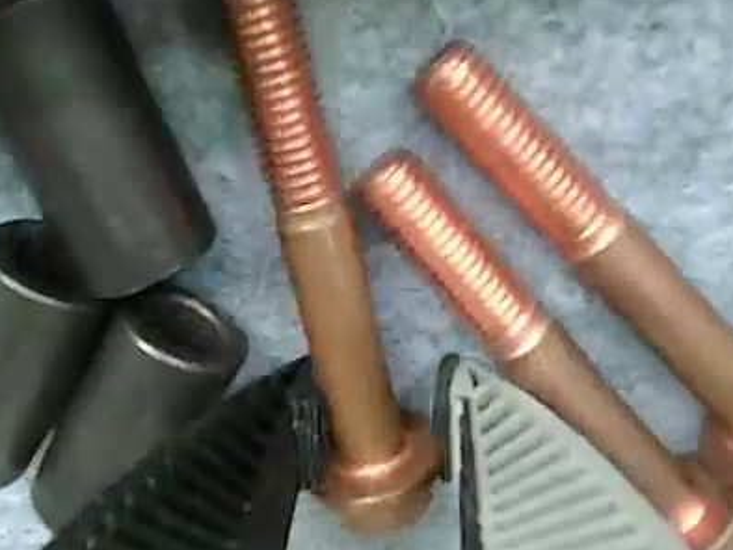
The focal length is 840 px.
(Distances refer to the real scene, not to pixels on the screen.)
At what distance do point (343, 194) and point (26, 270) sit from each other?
0.036 m

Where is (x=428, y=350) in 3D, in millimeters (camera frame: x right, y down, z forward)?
(8, 10, 115)

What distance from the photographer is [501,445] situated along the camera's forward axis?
0.338 ft

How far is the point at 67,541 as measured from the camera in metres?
0.087

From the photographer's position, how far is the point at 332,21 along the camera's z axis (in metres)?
0.089

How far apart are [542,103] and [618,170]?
1.2 cm

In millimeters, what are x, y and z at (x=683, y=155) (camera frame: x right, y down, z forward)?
(35, -13, 95)

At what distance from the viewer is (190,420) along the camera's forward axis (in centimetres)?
10.5

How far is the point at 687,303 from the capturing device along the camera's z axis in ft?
0.320

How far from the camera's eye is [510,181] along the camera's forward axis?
93 mm

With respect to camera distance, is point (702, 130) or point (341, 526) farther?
point (341, 526)

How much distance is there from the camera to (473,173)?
0.098 m

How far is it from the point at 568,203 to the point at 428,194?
1.5 centimetres

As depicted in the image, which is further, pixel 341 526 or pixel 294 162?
pixel 341 526

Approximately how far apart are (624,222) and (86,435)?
68 mm

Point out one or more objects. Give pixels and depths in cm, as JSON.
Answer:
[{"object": "copper bolt", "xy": [315, 218], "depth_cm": 9.5}]

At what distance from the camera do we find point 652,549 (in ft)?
0.287
